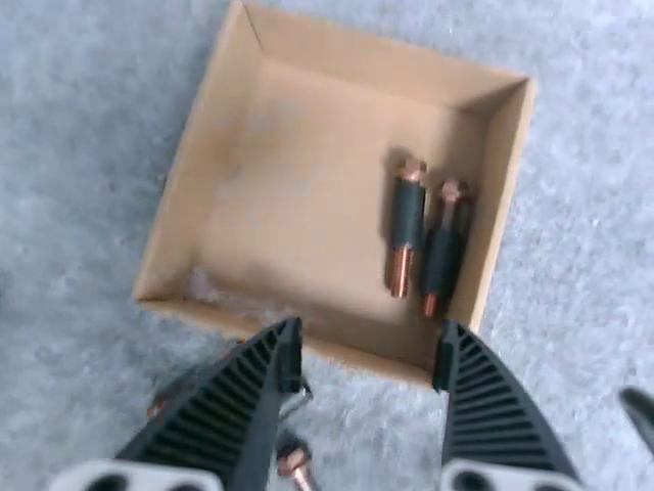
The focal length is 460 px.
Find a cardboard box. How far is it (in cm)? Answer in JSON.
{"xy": [310, 106], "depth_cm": 26.6}
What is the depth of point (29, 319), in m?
0.26
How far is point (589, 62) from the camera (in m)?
0.27
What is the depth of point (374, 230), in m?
0.26
